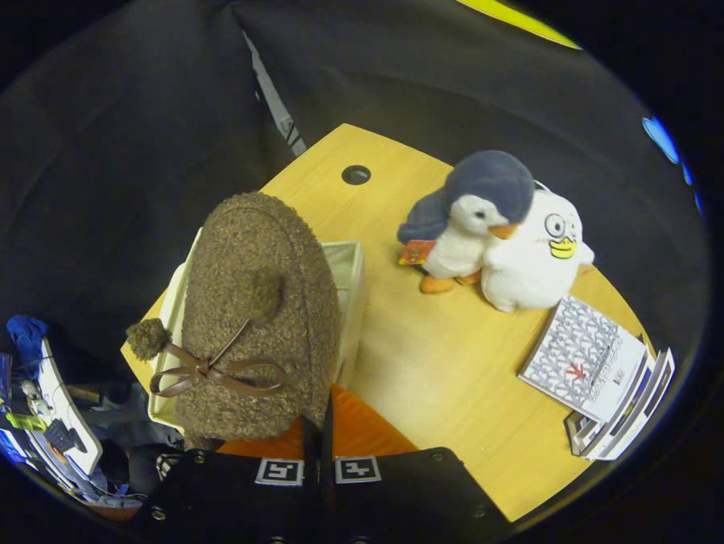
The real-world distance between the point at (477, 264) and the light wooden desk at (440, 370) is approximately 0.177 m.
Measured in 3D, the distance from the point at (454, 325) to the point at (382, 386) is 0.147 m.
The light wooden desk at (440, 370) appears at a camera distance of 0.352 m.
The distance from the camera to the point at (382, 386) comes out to 0.348 m.
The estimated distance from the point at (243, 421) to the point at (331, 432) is 0.036 m.
